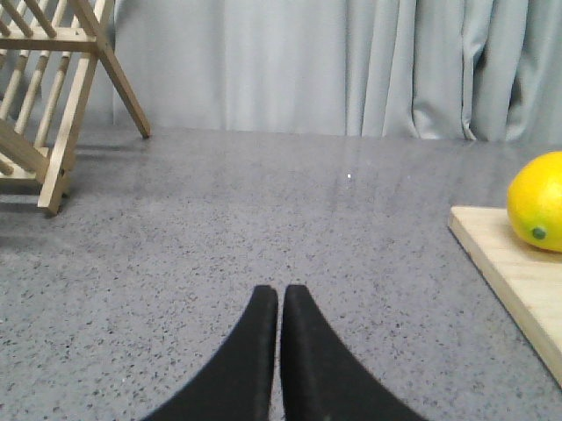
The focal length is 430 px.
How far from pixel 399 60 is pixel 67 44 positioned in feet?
1.455

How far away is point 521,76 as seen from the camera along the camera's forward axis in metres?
0.666

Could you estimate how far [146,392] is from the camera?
209mm

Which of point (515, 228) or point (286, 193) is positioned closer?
point (515, 228)

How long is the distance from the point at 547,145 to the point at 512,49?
0.534 feet

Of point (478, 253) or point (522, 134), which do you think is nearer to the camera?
point (478, 253)

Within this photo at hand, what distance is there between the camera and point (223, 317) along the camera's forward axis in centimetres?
26.2

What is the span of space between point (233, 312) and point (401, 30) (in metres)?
0.514

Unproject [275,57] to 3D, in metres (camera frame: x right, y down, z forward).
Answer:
(-0.009, -0.207, 0.664)

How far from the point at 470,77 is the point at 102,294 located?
584mm

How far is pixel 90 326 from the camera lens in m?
0.251

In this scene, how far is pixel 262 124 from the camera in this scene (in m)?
0.704

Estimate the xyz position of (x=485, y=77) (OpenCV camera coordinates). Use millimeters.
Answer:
(307, -174, 659)

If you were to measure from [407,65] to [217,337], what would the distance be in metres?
0.537

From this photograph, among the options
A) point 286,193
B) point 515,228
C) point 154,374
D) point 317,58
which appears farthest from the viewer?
point 317,58

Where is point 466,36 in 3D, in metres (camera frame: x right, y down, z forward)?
(0.264, -0.223, 0.622)

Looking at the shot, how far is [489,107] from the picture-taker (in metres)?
0.673

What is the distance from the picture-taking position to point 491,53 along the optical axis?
25.28 inches

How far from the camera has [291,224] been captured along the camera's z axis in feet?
1.261

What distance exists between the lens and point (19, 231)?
35.7 cm

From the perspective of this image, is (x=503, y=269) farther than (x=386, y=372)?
Yes

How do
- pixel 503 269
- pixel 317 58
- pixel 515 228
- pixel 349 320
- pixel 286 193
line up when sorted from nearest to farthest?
pixel 349 320, pixel 503 269, pixel 515 228, pixel 286 193, pixel 317 58

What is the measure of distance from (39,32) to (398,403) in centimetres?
49.0
